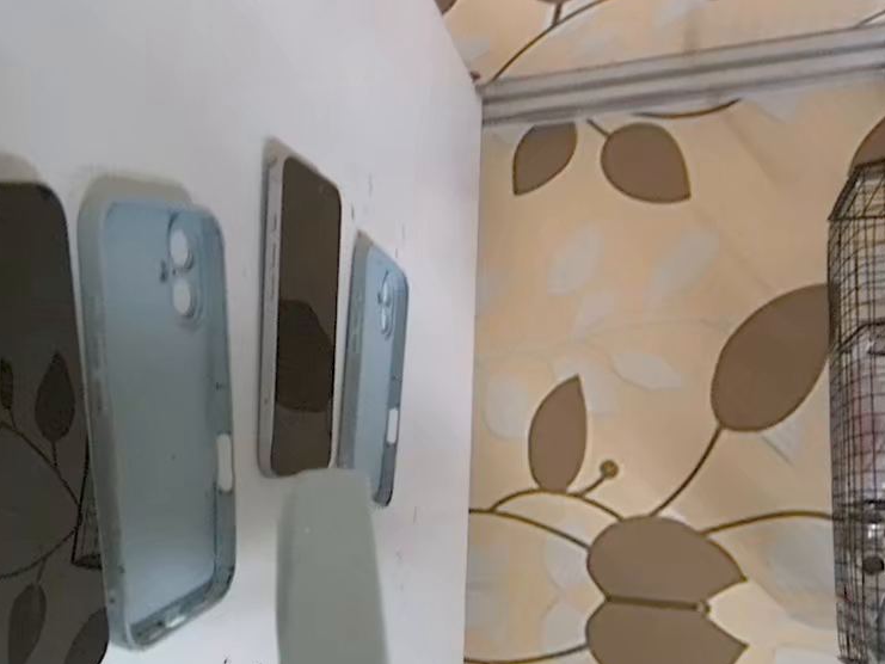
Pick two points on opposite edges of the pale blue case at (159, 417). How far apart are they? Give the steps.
True size ≈ 15.4 cm
Endpoints: (150, 197), (169, 629)
Size in the image = √((169 - 150)² + (629 - 197)²) = 432 px
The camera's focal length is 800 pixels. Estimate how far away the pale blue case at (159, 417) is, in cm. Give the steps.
Depth = focal length · true size / size in the image = 800 · 15.4 / 432 = 28.5 cm
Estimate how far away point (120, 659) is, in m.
0.285
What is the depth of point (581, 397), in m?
0.804
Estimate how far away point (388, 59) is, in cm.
54.5
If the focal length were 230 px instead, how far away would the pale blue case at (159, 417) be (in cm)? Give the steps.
Depth = focal length · true size / size in the image = 230 · 15.4 / 432 = 8.2 cm
